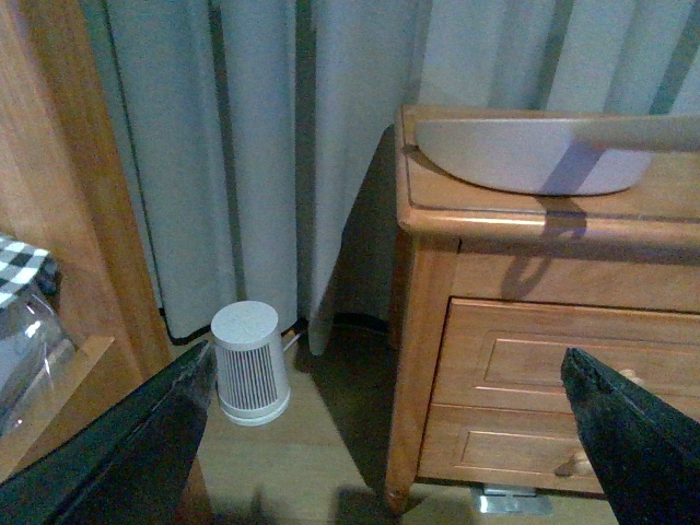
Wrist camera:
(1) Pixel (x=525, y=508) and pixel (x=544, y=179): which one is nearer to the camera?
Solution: pixel (x=544, y=179)
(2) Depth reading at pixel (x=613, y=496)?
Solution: 85 millimetres
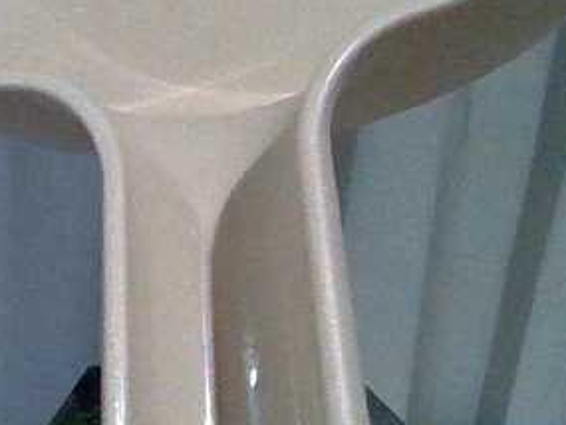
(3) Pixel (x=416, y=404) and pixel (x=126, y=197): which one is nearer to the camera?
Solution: pixel (x=126, y=197)
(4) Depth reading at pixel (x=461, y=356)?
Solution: 807 millimetres
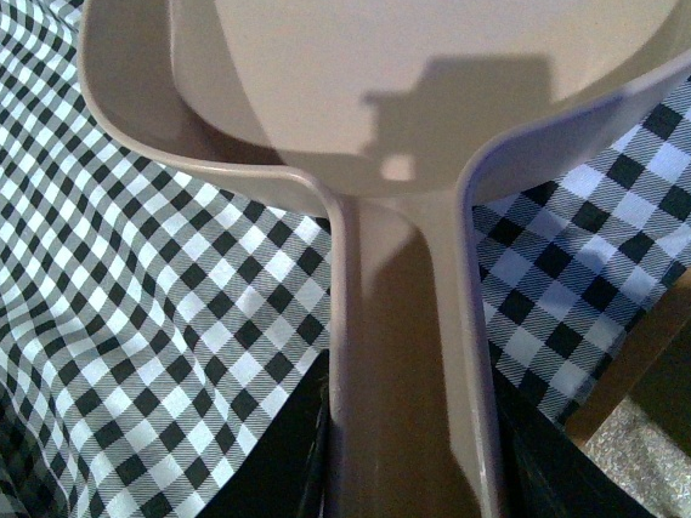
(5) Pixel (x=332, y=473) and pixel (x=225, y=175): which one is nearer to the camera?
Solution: pixel (x=332, y=473)
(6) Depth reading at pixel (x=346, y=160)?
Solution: 177 millimetres
